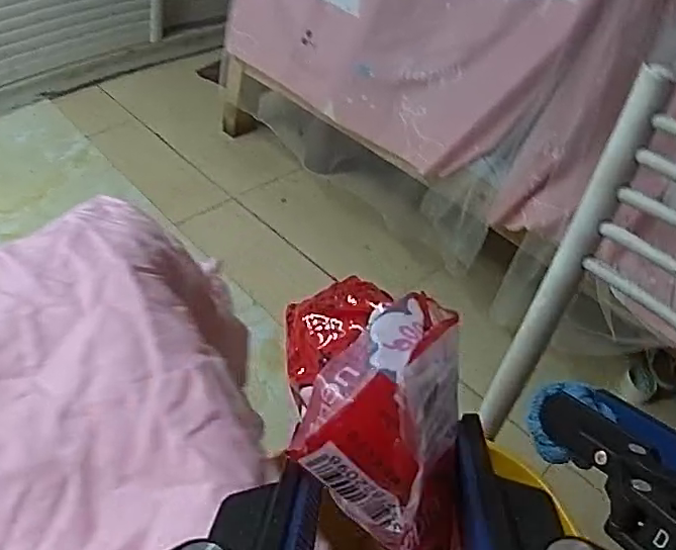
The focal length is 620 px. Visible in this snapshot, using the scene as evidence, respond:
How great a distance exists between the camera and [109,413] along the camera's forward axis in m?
0.23

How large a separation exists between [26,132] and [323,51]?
0.95 m

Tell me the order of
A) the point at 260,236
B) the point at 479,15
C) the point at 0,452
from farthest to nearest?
1. the point at 260,236
2. the point at 479,15
3. the point at 0,452

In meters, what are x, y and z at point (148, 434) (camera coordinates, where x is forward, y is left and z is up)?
(0.227, 0.074, -0.061)

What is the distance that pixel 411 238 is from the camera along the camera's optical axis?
55.98 inches

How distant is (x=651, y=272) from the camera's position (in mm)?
1047

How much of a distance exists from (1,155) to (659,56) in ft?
5.50

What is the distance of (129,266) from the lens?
28.9 cm

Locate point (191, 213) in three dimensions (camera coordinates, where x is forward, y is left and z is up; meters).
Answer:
(1.516, 0.366, 0.152)

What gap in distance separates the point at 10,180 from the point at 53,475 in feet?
5.06

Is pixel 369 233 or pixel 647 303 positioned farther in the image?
pixel 369 233

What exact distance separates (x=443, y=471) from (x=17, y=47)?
1990 millimetres

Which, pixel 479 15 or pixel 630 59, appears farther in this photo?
pixel 479 15

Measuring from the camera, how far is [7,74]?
1680 mm

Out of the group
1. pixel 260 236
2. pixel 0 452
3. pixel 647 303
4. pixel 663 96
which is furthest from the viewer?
pixel 260 236

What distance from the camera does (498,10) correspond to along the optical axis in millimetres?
1124

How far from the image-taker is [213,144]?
1.75m

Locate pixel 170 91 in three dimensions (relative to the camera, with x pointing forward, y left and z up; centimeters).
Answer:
(193.6, 55.8, 60.2)

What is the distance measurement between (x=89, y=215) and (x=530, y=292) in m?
1.06

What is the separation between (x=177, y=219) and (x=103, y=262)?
1236 millimetres

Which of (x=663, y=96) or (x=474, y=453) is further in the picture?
(x=663, y=96)

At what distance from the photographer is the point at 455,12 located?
3.860 feet

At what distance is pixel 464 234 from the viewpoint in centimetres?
130.5
